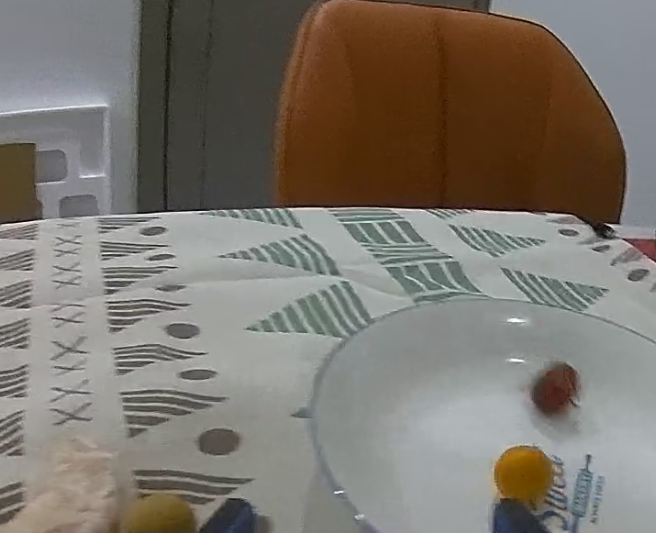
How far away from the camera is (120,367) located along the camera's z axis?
1.061 feet

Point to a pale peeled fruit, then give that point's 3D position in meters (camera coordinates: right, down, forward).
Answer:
(73, 505), at (-0.094, 0.085, 0.226)

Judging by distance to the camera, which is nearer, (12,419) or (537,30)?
(12,419)

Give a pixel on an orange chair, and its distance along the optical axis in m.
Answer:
(448, 106), 0.828 m

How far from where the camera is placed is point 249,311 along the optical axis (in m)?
0.385

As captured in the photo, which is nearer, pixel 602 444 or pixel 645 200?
pixel 602 444

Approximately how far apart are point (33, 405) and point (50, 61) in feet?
4.738

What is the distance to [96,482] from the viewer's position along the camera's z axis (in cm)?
23.8

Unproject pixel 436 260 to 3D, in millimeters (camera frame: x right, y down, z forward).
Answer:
(74, -5, 463)

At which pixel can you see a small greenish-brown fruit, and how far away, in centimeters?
[163,516], 22.4 centimeters

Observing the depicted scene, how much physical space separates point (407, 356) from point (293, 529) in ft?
0.341

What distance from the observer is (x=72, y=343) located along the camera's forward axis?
345 millimetres

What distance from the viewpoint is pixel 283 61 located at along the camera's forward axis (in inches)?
65.20

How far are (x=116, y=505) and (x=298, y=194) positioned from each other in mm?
493

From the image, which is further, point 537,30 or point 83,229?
point 537,30

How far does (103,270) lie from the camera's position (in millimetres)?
418

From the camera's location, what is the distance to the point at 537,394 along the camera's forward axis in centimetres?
31.6

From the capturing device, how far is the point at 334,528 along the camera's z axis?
0.247 m

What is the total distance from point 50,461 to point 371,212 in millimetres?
350

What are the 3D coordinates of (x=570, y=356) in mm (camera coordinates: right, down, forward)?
(124, 45, 333)
